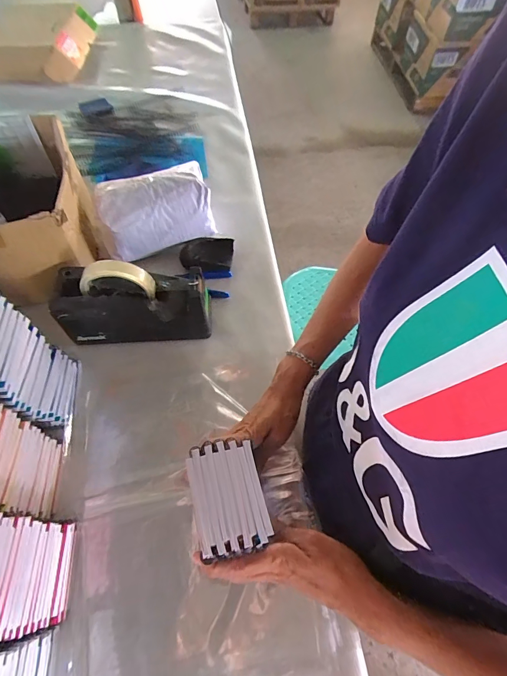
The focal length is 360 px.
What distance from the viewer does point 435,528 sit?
21.7cm

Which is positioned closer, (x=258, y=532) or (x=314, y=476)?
(x=258, y=532)

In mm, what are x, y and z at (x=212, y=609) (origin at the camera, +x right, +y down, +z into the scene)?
(-42, 281, 377)

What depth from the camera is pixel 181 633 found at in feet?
1.199

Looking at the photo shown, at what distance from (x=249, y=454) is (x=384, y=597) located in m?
0.161

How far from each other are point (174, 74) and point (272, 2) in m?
1.846

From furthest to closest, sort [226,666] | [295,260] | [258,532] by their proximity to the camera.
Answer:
1. [295,260]
2. [226,666]
3. [258,532]

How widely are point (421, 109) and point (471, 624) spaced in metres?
2.317

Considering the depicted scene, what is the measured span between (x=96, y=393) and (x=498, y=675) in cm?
48.9

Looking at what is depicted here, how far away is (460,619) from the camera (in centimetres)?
28.3

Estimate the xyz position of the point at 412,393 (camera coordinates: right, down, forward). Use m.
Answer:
(0.104, 0.036, 0.237)

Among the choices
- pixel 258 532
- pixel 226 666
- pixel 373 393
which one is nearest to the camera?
pixel 373 393

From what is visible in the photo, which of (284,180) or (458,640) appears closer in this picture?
(458,640)

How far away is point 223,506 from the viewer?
32.0 centimetres

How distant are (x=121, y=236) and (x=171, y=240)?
0.259 ft

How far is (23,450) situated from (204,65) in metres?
0.986

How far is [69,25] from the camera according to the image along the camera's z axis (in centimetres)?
89.8

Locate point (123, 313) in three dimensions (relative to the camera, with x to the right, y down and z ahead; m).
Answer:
(-0.172, -0.032, 0.482)

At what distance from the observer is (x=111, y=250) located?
1.902 feet

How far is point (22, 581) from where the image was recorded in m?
0.321

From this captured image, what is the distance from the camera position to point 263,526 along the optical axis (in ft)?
1.026

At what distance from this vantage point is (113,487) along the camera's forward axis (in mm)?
437

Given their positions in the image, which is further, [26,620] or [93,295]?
[93,295]
